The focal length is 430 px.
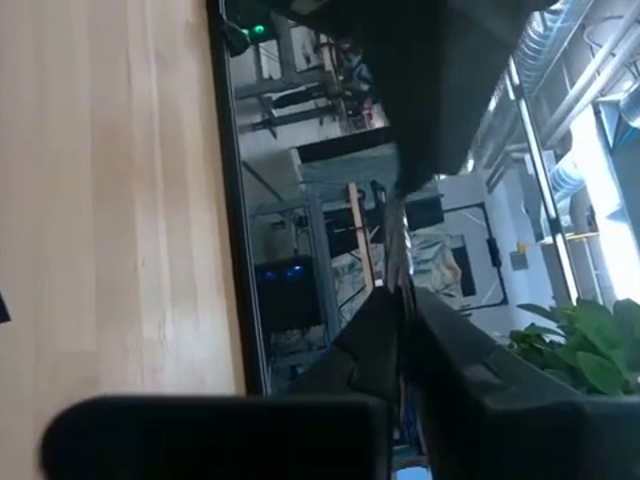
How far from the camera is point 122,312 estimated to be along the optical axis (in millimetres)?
325

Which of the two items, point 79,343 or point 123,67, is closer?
point 79,343

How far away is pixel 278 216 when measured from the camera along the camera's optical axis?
10.201ft

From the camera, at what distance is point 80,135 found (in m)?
0.315

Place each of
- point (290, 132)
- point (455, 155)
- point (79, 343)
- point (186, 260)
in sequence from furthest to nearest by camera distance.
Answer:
point (290, 132) → point (186, 260) → point (79, 343) → point (455, 155)

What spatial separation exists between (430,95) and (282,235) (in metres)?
2.945

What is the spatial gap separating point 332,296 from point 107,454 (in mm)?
2391

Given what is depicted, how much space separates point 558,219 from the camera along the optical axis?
11.612ft

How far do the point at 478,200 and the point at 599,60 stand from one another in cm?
142.8

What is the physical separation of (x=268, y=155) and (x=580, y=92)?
255.9 centimetres

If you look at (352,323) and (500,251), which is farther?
(500,251)

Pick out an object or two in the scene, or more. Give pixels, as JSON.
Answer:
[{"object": "thin flat strip", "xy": [395, 251]}]

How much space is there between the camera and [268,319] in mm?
2438

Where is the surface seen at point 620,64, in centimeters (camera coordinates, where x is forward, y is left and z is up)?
(291.2, -215.6, 126.0)

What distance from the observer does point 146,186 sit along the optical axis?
38.8 cm

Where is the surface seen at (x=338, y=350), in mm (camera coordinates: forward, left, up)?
(71, -3, -18)

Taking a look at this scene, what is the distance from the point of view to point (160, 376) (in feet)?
1.165

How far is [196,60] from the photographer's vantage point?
1.834 ft
